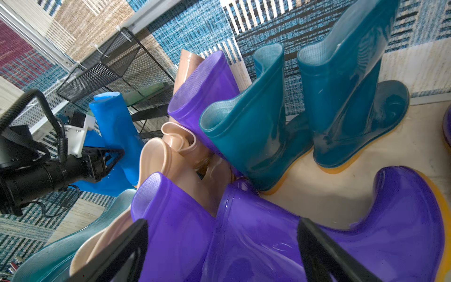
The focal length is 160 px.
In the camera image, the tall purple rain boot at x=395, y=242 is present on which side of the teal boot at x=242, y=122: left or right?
Right
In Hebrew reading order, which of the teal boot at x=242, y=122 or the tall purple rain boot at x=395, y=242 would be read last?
The teal boot
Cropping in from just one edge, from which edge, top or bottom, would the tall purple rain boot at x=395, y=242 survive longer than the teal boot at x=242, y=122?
Top
